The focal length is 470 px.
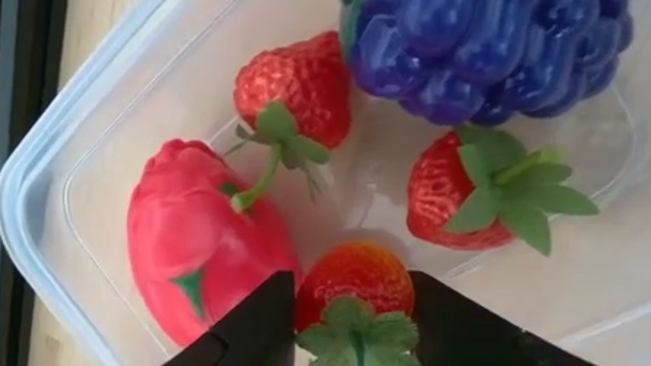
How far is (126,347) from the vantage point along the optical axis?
7.90 inches

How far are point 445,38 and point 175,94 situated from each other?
0.328 feet

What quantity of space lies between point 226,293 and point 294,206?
45mm

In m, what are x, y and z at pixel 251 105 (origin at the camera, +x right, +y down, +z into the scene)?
(-0.019, -0.019, 0.121)

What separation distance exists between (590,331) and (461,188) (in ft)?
0.235

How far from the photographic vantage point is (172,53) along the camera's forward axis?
15.1 centimetres

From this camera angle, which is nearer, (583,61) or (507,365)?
(507,365)

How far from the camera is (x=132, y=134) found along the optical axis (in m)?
0.168

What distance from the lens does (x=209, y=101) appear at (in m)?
0.155

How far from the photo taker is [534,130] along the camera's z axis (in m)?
0.131

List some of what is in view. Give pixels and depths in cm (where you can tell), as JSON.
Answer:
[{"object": "clear tupperware", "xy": [32, 180]}, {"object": "red pepper", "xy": [199, 239], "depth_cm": 12.0}]

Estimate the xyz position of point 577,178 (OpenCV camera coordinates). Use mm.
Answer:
(69, -1, 132)

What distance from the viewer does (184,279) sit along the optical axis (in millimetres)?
119

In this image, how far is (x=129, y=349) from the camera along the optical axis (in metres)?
0.201

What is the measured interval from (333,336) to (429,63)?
5.6 cm

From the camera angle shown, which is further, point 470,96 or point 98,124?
point 98,124

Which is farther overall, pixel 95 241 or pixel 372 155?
pixel 95 241

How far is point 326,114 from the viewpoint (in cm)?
12.0
